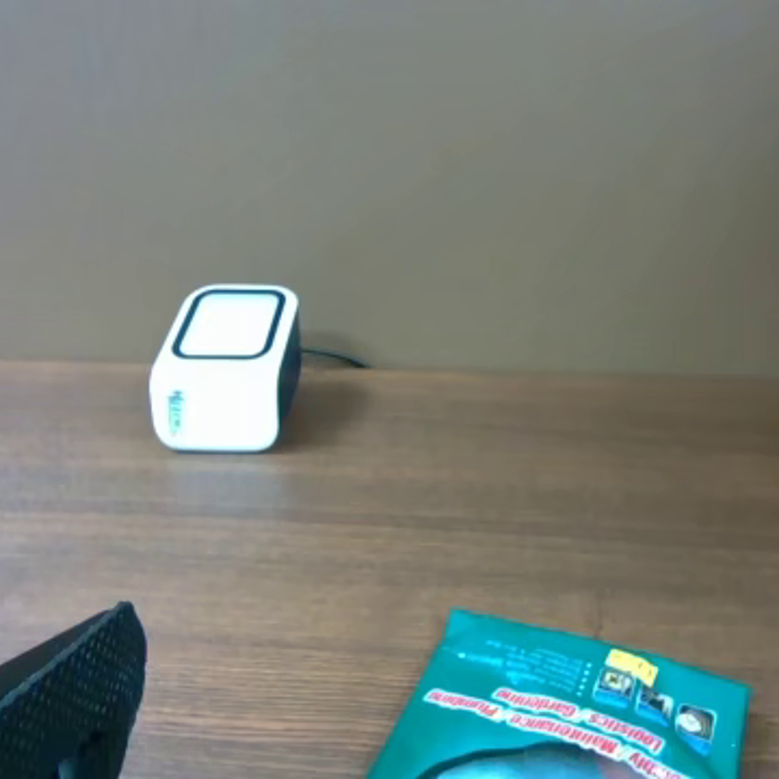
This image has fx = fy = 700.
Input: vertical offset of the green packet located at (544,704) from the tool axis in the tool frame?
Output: down: 16.2 cm
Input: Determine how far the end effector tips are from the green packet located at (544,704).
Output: 21.0 cm
